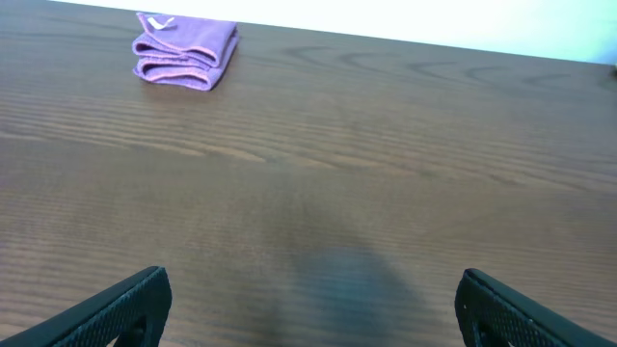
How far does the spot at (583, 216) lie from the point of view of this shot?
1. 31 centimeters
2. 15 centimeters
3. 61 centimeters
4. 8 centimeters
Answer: 1. 31 centimeters
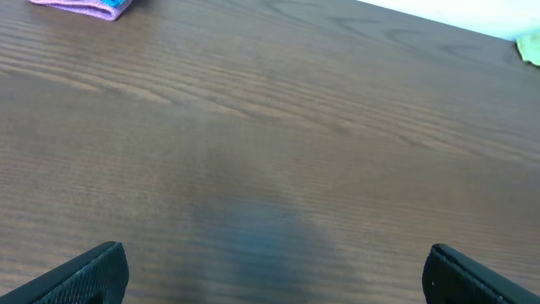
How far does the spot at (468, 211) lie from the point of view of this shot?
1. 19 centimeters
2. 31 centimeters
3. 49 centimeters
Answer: 2. 31 centimeters
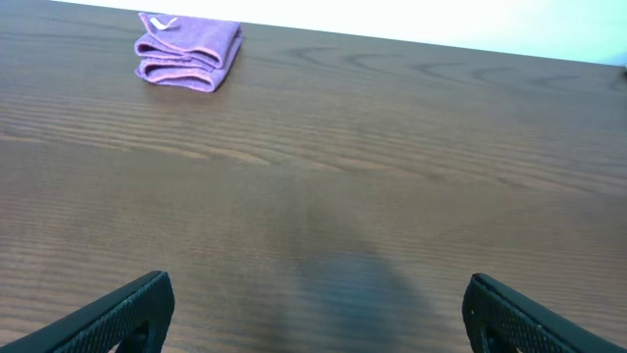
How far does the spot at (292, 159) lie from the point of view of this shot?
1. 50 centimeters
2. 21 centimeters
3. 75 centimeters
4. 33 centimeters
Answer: 4. 33 centimeters
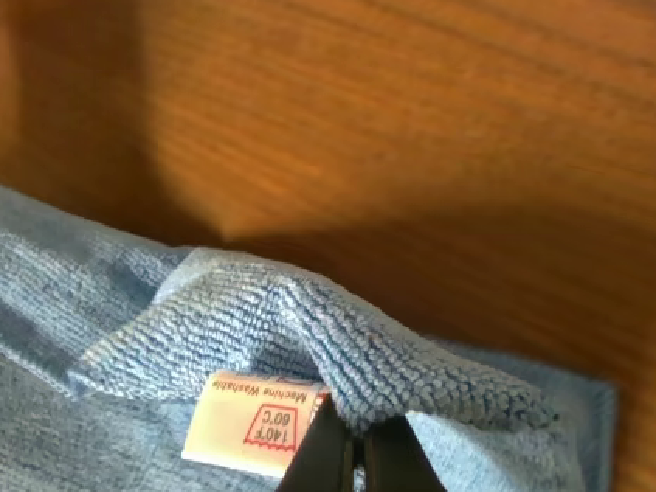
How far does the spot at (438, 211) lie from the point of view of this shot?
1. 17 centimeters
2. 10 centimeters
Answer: 1. 17 centimeters
